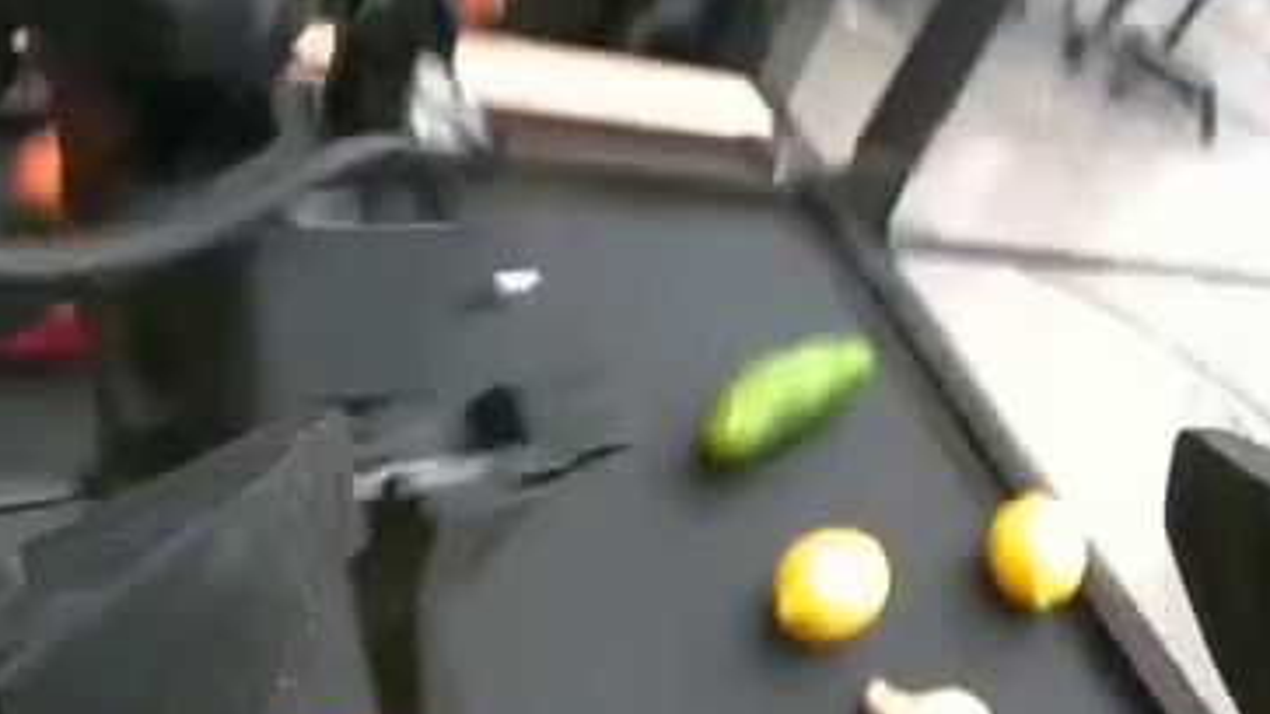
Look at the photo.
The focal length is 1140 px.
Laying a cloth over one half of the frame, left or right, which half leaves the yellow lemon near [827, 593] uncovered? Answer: left
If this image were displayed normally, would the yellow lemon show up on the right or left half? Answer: right
